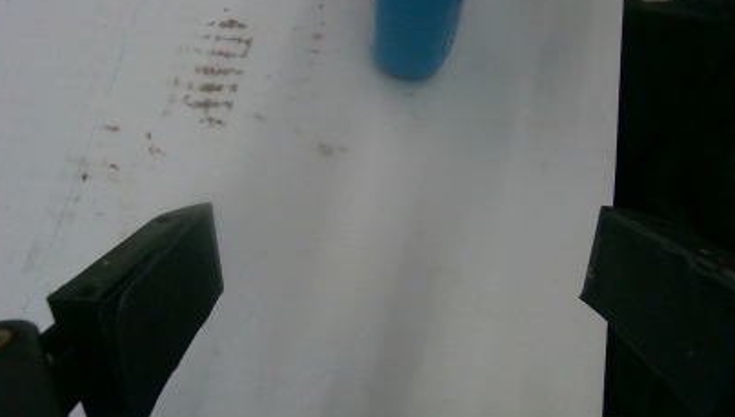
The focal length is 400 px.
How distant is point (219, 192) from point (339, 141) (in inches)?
2.86

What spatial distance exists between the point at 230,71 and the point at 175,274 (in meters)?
0.192

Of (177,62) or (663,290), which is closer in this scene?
(663,290)

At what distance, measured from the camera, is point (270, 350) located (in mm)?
198

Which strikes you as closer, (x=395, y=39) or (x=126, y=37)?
(x=395, y=39)

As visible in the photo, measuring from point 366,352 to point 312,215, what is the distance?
0.250ft

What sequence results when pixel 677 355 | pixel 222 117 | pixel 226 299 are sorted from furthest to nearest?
pixel 222 117 → pixel 226 299 → pixel 677 355

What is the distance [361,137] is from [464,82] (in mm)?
71

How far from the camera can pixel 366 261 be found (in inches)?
8.24

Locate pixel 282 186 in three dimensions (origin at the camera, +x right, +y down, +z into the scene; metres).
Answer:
(-0.047, -0.012, 0.219)

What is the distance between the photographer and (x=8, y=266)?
20.7cm

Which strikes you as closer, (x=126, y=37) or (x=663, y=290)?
(x=663, y=290)

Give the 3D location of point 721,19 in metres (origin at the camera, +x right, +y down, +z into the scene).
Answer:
(0.300, -0.160, 0.336)

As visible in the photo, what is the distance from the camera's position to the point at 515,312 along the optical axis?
0.204 metres

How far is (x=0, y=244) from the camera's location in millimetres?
210

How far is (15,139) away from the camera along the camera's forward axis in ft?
0.737

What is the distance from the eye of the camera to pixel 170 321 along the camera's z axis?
7.4 cm

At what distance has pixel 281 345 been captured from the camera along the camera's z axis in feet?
0.653

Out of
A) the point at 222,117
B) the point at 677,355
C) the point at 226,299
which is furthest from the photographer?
the point at 222,117

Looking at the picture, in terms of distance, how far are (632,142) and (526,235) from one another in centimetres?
23.1

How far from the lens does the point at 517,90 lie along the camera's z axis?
0.234 m

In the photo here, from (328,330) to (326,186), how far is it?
0.250 ft

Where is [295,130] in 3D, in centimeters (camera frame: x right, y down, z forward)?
(-4.2, -4.5, 22.7)
